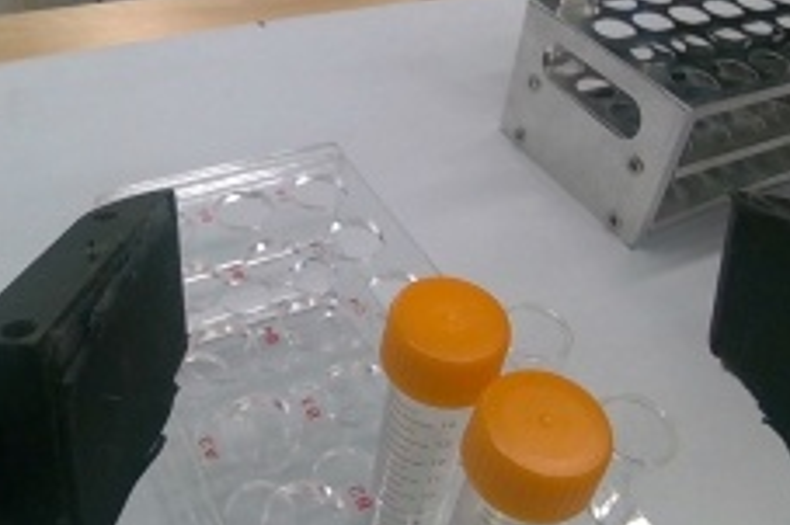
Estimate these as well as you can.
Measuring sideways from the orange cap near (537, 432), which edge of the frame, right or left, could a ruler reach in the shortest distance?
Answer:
Right.
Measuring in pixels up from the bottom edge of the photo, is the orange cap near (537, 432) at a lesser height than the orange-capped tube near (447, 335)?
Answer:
Yes.
